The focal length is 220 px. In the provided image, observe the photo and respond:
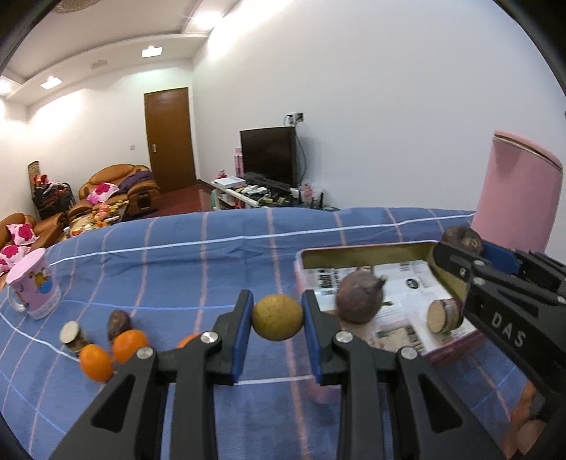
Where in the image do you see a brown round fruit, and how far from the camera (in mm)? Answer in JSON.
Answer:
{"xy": [358, 300], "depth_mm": 173}

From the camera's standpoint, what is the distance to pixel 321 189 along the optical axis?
1470 millimetres

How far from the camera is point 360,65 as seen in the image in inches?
34.51

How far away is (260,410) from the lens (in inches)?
4.95

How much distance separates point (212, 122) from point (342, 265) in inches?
131.73

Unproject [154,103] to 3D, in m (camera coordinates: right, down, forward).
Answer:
(-2.306, -2.612, 2.990)

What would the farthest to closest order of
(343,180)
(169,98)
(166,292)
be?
(169,98)
(343,180)
(166,292)

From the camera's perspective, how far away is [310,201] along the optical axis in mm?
1378

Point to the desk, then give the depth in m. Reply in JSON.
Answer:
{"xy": [212, 255], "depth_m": 0.264}

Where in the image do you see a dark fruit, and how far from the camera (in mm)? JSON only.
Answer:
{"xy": [118, 320], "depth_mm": 168}

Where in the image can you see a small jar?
(72, 335)

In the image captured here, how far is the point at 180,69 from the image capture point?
9.670 ft

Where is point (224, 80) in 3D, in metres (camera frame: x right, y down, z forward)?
(-0.678, -2.101, 2.183)

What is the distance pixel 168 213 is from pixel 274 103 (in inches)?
85.18

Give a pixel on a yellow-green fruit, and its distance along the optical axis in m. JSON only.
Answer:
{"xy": [277, 316], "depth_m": 0.100}

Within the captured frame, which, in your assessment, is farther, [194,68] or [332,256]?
[194,68]

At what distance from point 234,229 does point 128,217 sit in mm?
2170

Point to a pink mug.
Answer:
(34, 282)

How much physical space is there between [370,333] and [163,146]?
4417 mm

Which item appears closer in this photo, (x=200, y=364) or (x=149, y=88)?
(x=200, y=364)

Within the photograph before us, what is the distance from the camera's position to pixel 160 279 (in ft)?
0.82

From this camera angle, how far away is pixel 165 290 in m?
0.24

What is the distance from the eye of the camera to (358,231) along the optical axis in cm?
27.5
